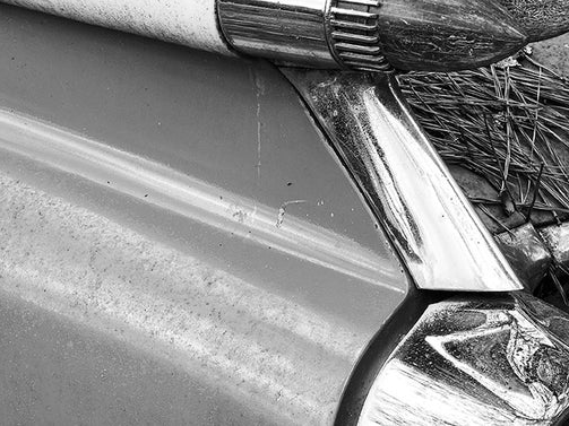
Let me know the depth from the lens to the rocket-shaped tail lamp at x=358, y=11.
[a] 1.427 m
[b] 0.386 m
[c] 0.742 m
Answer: [a] 1.427 m
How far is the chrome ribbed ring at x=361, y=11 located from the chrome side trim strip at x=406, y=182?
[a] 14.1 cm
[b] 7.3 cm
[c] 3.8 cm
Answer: [a] 14.1 cm
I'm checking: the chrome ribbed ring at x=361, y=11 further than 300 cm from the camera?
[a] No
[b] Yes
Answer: [a] No
